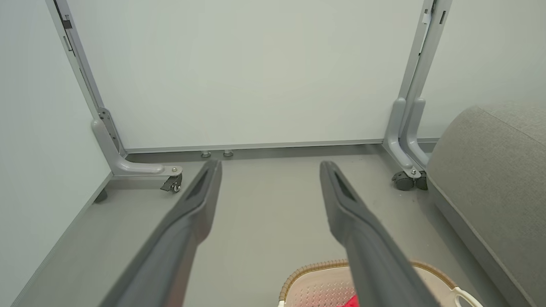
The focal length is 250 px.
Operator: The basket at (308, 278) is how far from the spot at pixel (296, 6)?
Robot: Measured in 3D, the distance from the spot at pixel (296, 6) to the basket at (308, 278) is 65.1 cm.
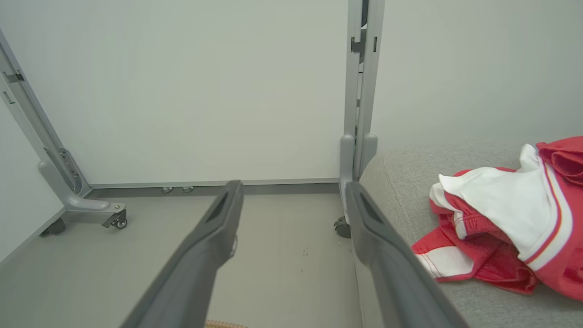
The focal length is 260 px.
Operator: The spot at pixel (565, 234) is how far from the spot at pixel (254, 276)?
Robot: Measured in 3D, the distance from the spot at pixel (254, 276) to the spot at pixel (565, 234) is 60.1 cm.
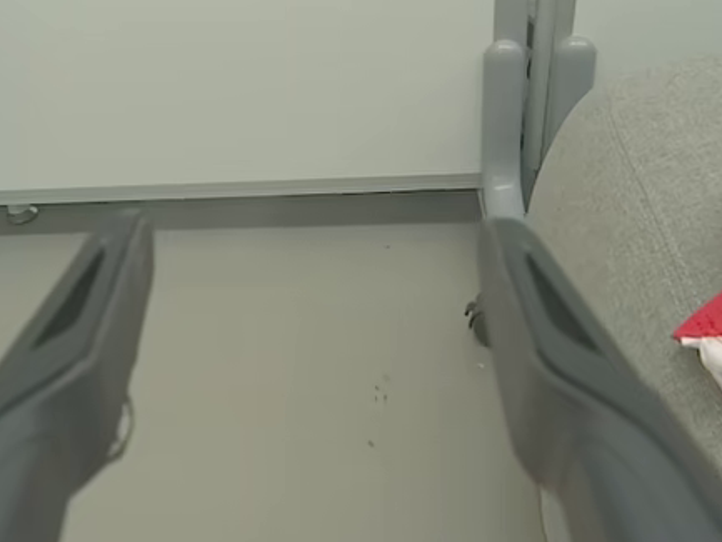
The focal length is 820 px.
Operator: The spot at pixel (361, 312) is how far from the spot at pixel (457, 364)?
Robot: Measured in 3D, the distance from the spot at pixel (457, 364) to the spot at pixel (361, 312) is 11.6 cm.
